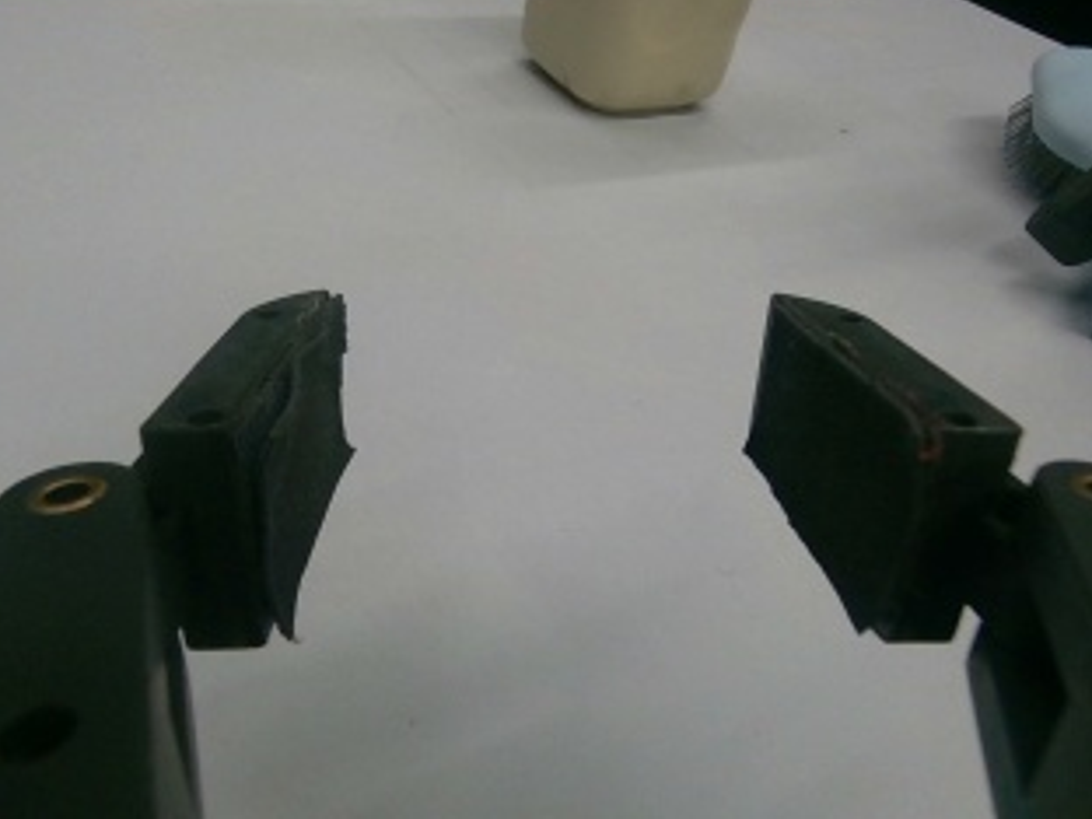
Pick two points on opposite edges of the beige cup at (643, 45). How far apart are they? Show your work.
Actual size ~ 9.4 cm
Edge pixels: (526, 45), (733, 45)
Apparent size = 733 - 526 = 207 px
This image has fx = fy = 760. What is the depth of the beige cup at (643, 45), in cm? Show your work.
Depth = focal length * actual size / apparent size = 760 * 9.4 / 207 = 34.5 cm
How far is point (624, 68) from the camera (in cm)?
32.5
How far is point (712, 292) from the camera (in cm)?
25.5
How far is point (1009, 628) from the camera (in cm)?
7.2
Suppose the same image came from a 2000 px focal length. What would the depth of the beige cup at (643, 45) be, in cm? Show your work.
Depth = focal length * actual size / apparent size = 2000 * 9.4 / 207 = 90.8 cm
